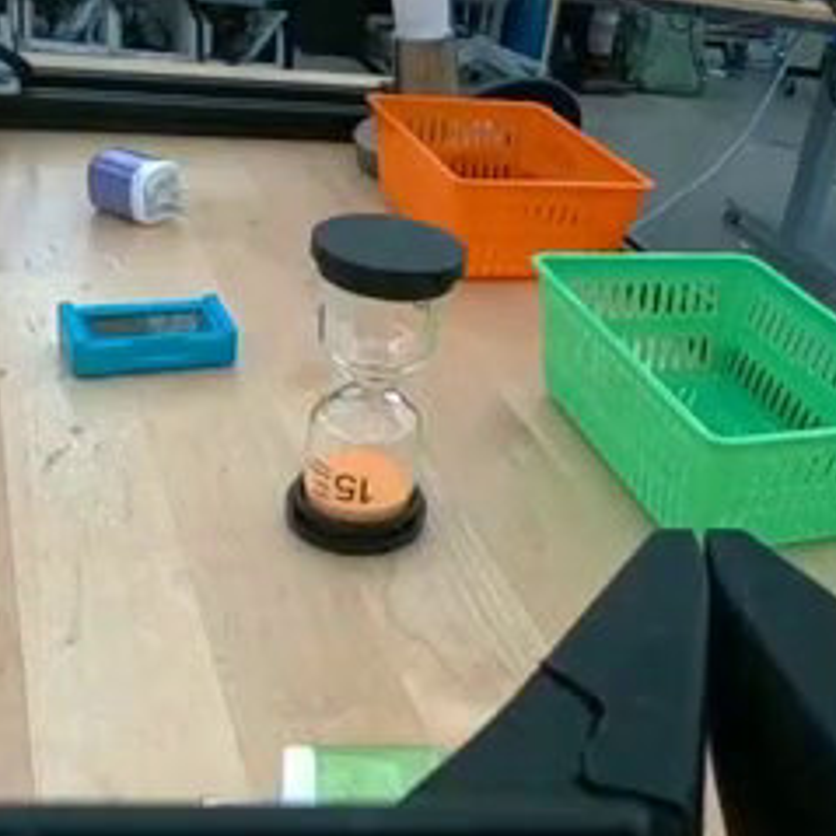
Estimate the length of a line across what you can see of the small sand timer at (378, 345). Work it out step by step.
Real size ≈ 11.2 cm
Edge pixels: (359, 555), (391, 217)
Size in pixels = √((391 - 359)² + (555 - 217)²) = 340 px
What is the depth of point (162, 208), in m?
0.593
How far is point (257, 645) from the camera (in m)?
0.329
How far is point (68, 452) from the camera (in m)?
0.397
